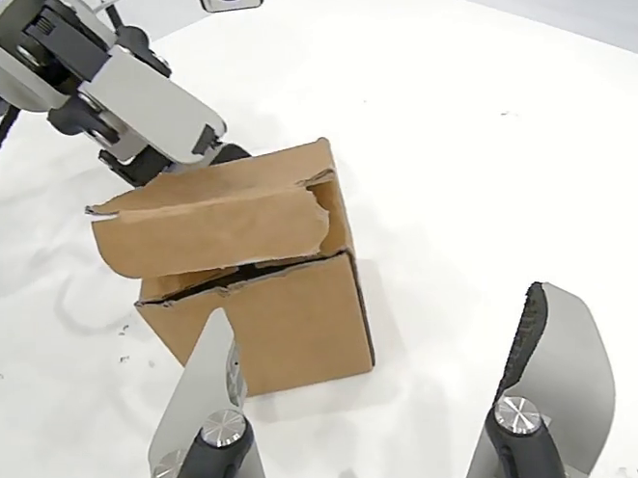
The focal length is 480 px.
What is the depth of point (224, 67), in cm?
44.6
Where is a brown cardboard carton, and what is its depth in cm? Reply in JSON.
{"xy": [254, 238], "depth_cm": 15.3}
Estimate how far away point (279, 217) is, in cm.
15.0
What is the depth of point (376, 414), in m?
0.222
